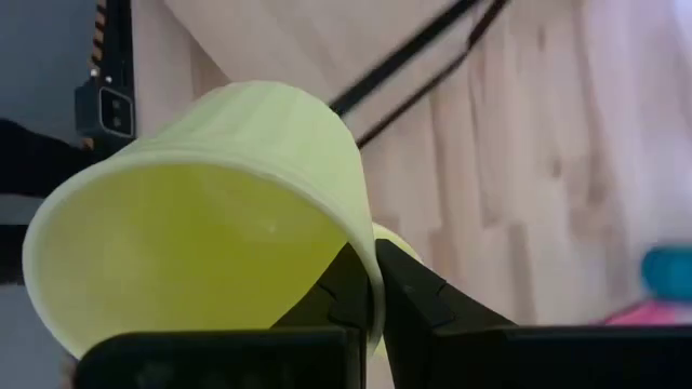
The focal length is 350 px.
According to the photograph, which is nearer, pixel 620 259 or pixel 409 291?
pixel 409 291

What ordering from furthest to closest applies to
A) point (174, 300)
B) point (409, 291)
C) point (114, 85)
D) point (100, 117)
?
point (114, 85)
point (100, 117)
point (174, 300)
point (409, 291)

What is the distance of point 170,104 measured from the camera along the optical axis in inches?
15.00

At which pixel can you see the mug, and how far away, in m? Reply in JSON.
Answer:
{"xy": [205, 217], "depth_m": 0.144}

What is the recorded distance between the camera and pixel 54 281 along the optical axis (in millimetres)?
93

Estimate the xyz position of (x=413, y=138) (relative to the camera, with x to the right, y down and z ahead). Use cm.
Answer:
(7.2, -5.8, 37.3)

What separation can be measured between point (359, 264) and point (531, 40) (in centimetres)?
39.6

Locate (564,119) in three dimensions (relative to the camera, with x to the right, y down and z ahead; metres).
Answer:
(0.232, -0.079, 0.371)

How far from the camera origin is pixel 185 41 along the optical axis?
15.13 inches

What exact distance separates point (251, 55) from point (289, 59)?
0.122ft

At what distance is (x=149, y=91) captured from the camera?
0.383 metres

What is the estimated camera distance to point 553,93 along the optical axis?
1.225 feet

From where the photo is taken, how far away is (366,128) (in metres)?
0.333

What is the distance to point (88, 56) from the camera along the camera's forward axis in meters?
0.373

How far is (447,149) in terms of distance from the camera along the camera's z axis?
0.372 m

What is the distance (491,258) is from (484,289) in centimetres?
3.2

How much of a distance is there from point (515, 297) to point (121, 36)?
19.95 inches

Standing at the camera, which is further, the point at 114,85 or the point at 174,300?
the point at 114,85
